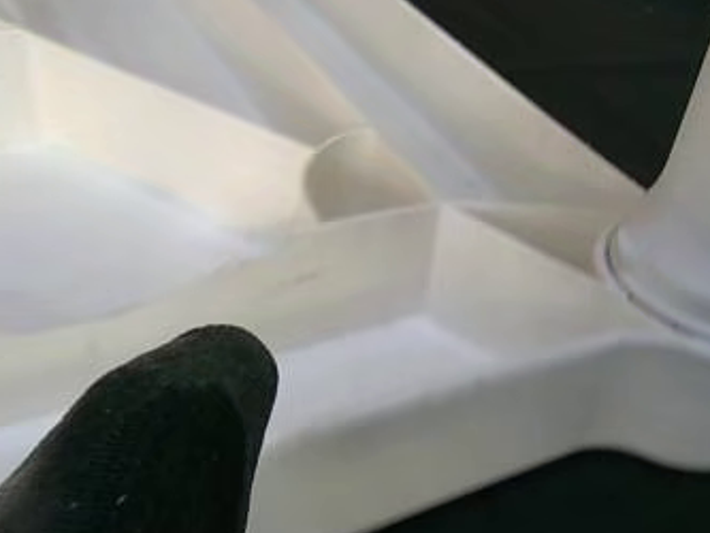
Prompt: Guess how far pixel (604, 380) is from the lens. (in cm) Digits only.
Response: 18.0

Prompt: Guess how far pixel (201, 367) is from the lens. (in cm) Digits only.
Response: 8.8

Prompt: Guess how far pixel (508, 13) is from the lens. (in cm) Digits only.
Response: 42.4

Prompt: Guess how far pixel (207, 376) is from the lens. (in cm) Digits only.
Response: 8.6

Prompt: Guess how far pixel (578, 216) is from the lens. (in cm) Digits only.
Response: 21.4

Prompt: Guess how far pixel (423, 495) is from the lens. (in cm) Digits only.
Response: 17.5

